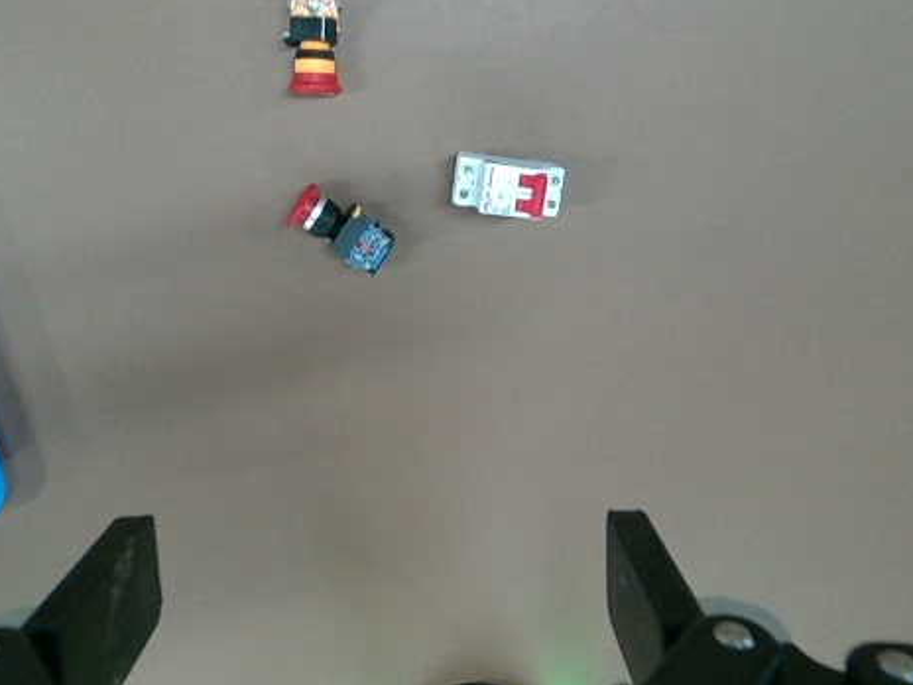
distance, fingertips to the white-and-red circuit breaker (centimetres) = 38.5
